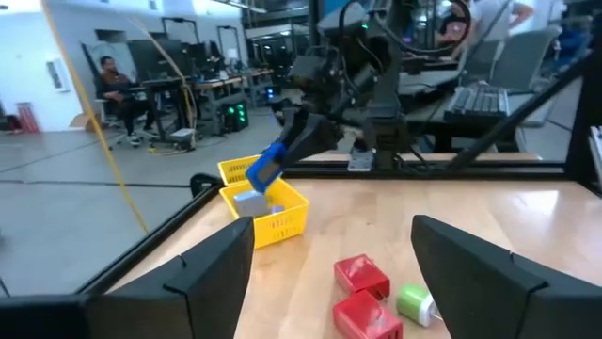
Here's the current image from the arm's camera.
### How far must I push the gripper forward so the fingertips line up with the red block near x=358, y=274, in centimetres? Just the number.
19.9

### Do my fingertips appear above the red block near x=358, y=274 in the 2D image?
yes

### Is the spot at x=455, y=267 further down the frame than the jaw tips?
yes

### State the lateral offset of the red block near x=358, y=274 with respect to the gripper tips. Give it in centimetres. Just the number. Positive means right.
+5.4

